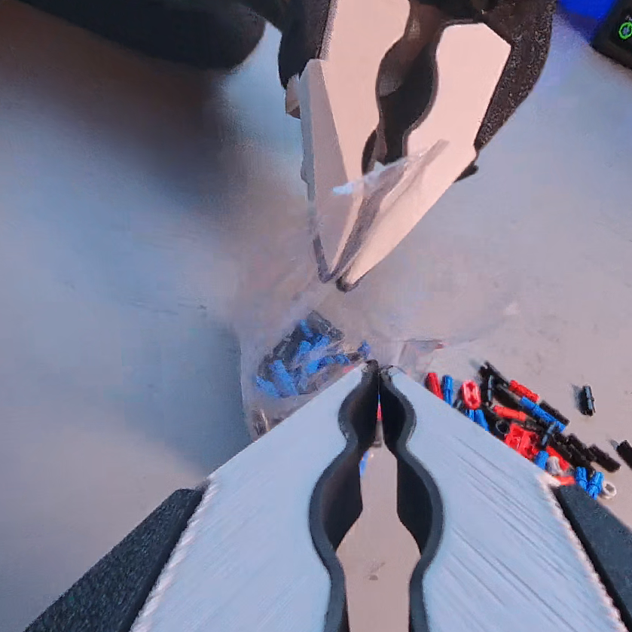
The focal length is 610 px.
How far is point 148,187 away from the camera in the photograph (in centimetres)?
30.6

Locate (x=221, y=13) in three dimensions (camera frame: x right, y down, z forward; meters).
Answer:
(-0.048, -0.161, 0.390)

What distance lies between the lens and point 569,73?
0.576 meters

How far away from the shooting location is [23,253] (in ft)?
0.847

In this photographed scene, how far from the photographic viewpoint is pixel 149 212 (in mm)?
294

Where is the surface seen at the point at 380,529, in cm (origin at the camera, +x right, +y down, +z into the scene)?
(2.4, 7.9, 20.7)

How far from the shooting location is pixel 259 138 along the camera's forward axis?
0.359 metres

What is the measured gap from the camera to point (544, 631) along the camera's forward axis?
0.211 ft

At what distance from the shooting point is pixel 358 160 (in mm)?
199

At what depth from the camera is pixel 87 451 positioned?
204 mm

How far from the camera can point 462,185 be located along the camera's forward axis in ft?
1.272
